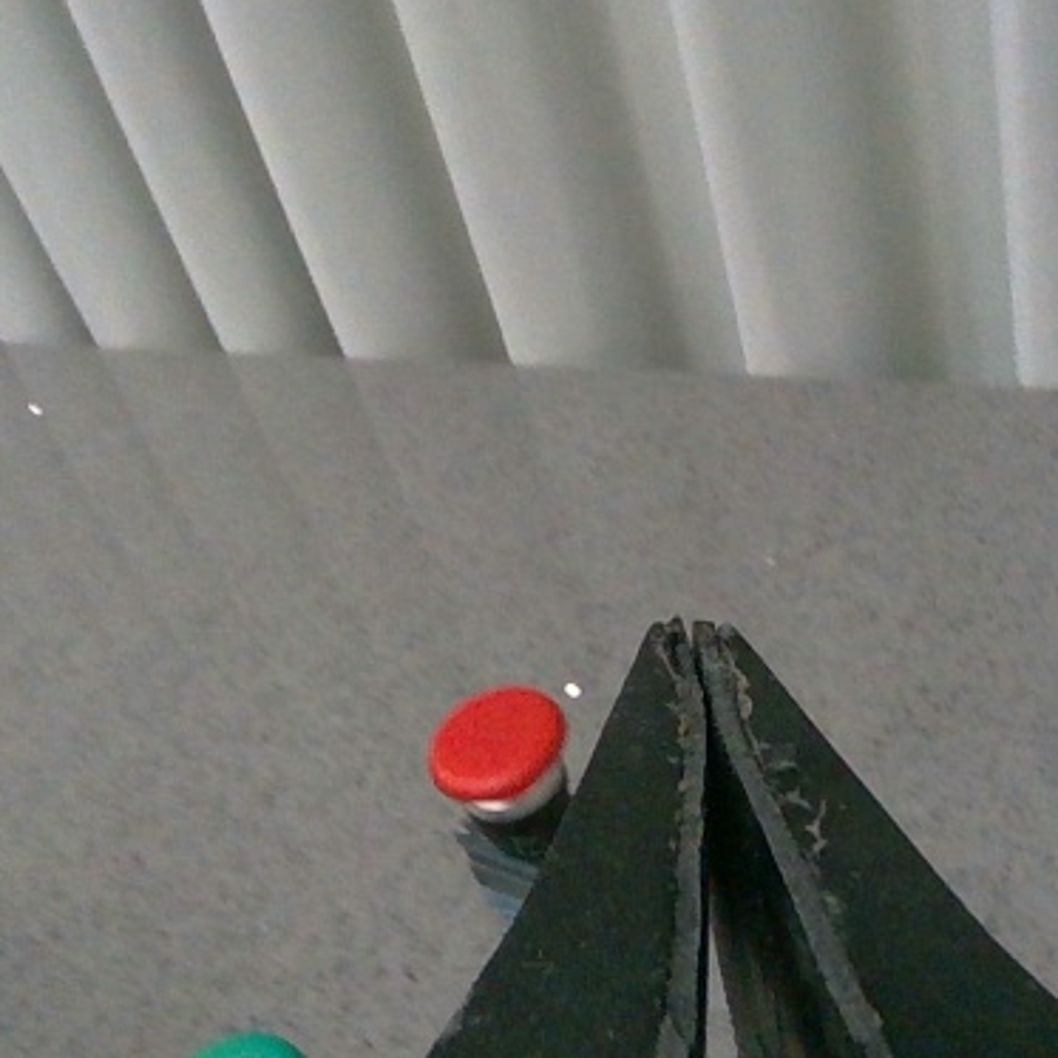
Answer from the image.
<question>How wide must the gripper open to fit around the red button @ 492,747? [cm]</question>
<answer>4 centimeters.</answer>
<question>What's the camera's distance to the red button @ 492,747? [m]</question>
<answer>0.30 meters.</answer>
